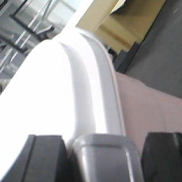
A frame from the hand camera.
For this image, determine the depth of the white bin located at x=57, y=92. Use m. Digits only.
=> 0.169
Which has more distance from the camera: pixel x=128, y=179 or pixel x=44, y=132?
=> pixel x=44, y=132
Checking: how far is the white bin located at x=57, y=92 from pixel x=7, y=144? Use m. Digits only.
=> 0.060
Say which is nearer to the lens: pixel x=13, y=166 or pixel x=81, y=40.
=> pixel x=13, y=166
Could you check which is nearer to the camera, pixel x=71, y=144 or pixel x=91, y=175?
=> pixel x=91, y=175
